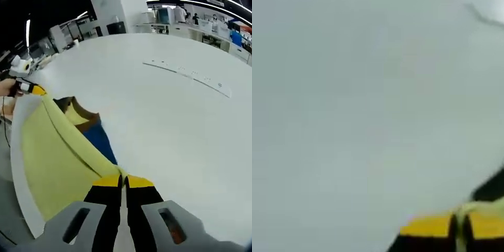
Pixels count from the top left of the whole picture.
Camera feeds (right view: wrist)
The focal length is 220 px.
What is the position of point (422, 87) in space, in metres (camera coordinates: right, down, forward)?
(0.043, -0.039, 0.213)

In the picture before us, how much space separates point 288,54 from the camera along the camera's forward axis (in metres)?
0.206

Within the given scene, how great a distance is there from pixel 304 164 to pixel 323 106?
5.3 centimetres

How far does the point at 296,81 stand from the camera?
19.2 cm

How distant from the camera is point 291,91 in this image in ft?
0.609

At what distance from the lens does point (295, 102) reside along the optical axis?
0.595 ft

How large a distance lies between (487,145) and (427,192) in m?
0.080

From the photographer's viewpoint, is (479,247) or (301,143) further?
(301,143)

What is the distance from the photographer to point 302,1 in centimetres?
25.8

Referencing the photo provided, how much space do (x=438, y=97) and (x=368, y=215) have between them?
13.1 centimetres

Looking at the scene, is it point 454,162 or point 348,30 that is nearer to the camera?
point 454,162

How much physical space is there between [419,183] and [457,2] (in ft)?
1.120

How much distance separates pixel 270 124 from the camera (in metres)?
0.167

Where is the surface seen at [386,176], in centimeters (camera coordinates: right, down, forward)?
(0.5, 3.7, 16.1)

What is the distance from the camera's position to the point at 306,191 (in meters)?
0.147

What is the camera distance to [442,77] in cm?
22.5

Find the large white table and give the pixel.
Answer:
(327, 76)

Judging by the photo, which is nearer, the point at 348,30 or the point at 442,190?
the point at 442,190
